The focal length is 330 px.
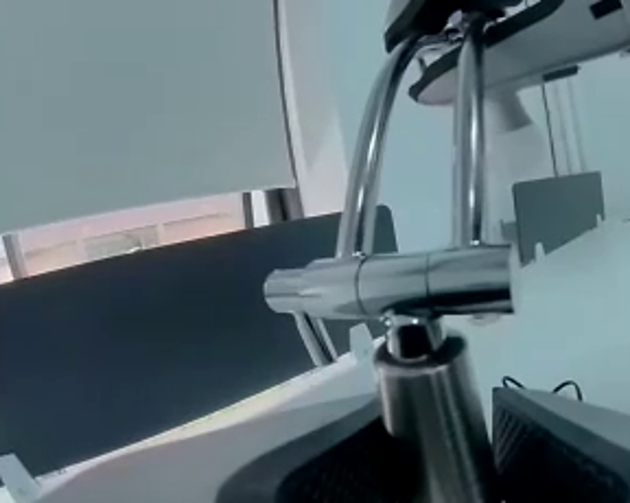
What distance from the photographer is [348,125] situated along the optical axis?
66.7cm

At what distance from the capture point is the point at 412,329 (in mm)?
81

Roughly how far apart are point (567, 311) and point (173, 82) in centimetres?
93.2

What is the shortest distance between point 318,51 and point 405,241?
463 mm

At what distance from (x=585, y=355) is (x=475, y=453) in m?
0.411

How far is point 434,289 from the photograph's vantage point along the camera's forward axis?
0.240ft

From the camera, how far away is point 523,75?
9.9 centimetres

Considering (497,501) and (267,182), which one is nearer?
(497,501)

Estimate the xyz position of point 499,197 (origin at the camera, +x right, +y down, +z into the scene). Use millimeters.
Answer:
(566, -172, 914)

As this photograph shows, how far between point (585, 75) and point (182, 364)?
70.21 inches

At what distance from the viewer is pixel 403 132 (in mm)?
734

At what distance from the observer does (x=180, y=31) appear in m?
0.705

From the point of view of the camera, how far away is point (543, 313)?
50.3 centimetres

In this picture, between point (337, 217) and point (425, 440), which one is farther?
point (337, 217)

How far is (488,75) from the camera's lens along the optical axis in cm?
10.8

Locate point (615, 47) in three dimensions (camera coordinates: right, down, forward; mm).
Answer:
(96, -74, 69)

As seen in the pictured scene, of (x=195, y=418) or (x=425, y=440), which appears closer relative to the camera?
(x=425, y=440)

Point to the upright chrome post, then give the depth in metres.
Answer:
[421,388], 0.082 metres
